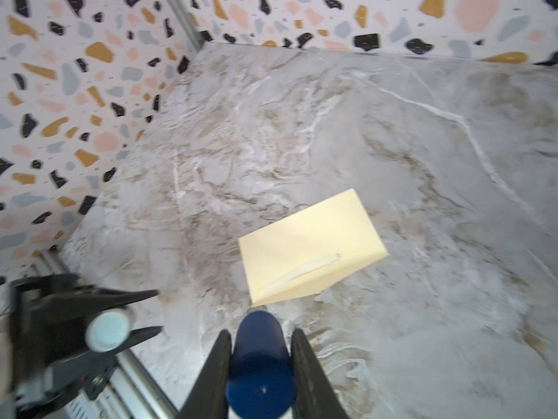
Q: For the dark blue cap @ (259, 366) and the point at (512, 160), whose distance to the camera is larger?
A: point at (512, 160)
Q: Who is nearer to the camera, the point at (1, 234) or the point at (428, 377)?
A: point at (428, 377)
Q: How far off is the point at (1, 234) from the dark blue cap @ (259, 366) (inches)? Just the number.
A: 30.7
Q: what is distance of the point at (324, 322) to the camera
I need it in inches. Just the number.
A: 13.6
Q: Which of these is closer to the viewer: the point at (343, 44) or the point at (41, 355)?
A: point at (41, 355)
Q: Camera distance of the point at (282, 16) (inches)? Just the number.
A: 22.0
